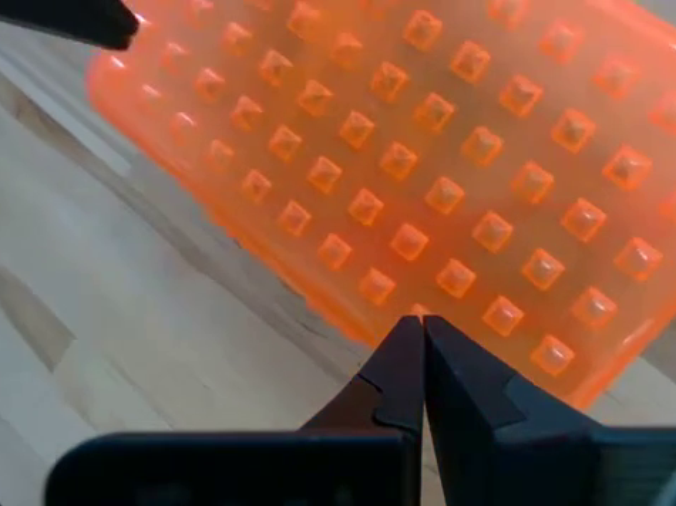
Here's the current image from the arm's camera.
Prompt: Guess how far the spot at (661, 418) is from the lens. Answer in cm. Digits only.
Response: 16.7

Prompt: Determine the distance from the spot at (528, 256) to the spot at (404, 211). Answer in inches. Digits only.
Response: 1.4

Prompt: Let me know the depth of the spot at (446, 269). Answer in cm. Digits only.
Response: 12.5

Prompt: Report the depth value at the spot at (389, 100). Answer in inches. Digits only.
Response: 5.1

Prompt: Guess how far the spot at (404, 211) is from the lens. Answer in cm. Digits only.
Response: 12.9

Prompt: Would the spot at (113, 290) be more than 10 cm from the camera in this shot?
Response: yes

